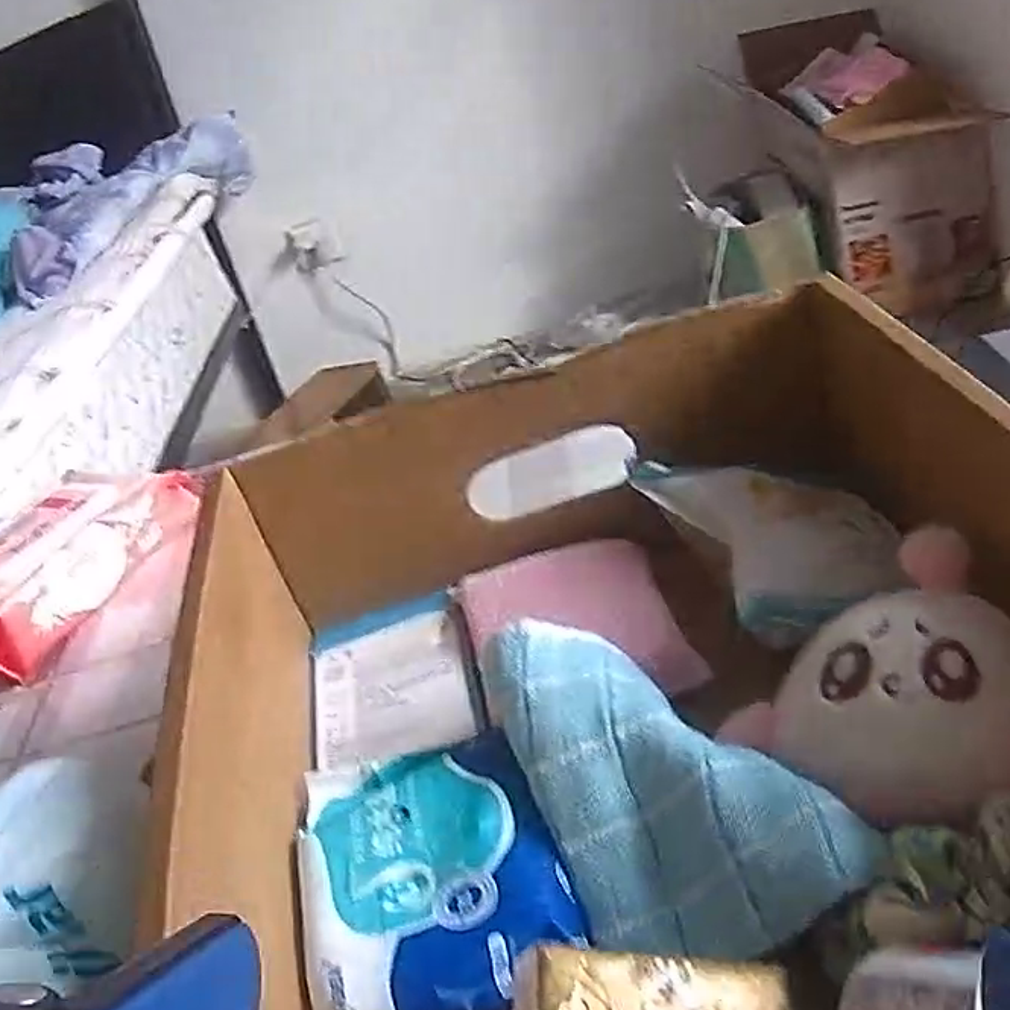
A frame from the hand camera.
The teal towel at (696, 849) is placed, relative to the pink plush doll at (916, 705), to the left in this shot.
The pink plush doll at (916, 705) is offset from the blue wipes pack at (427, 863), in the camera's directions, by 15.1cm to the right, 5.2cm up and 2.8cm back.
